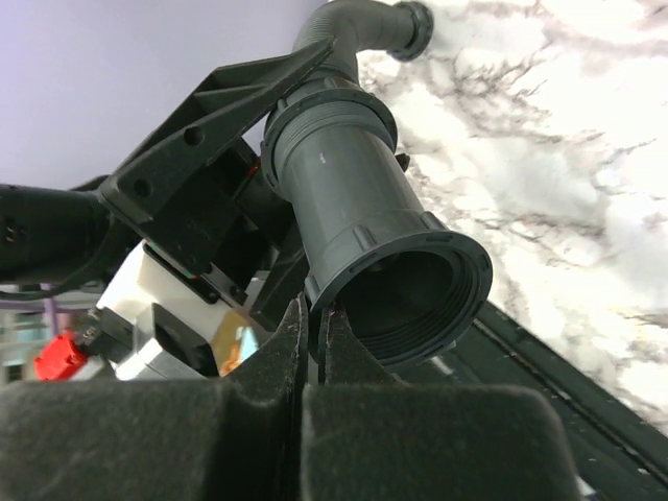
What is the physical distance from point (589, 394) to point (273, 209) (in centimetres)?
32.8

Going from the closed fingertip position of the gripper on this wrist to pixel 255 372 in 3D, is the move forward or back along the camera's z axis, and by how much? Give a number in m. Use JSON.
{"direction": "back", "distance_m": 0.067}

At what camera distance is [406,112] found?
52.8 centimetres

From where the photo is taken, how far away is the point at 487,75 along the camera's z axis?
1.439 feet

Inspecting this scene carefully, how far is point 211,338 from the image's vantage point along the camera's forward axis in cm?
21.3

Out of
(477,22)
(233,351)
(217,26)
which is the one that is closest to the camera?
(477,22)

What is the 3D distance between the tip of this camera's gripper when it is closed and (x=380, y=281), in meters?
0.036

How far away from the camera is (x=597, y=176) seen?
35.8 centimetres

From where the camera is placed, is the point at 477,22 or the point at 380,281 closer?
the point at 380,281

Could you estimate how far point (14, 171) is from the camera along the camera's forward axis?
0.570 m

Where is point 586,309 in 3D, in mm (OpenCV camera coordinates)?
(224, 51, 365)

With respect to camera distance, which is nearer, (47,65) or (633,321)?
(633,321)

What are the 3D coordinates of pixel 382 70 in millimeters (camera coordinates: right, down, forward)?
(63, -251, 561)

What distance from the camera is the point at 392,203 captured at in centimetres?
14.4

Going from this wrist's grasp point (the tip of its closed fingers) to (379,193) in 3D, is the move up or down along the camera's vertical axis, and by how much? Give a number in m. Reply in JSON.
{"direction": "up", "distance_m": 0.041}

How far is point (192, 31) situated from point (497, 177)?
487mm

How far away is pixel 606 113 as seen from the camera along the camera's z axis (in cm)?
35.2

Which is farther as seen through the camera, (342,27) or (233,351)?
(233,351)

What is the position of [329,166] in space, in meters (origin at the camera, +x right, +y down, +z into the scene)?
(-0.003, -0.033, 0.158)

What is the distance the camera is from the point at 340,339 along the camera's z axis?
0.334 feet

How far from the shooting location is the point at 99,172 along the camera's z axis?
0.632 metres

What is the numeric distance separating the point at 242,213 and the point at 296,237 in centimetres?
3.3

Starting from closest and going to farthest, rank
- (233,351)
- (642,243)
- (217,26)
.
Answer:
(642,243), (217,26), (233,351)

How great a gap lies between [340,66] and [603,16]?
295mm

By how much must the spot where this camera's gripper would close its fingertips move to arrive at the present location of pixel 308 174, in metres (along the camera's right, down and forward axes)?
(-0.005, -0.051, 0.014)

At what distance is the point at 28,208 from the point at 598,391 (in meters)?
0.442

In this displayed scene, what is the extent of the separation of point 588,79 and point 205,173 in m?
0.350
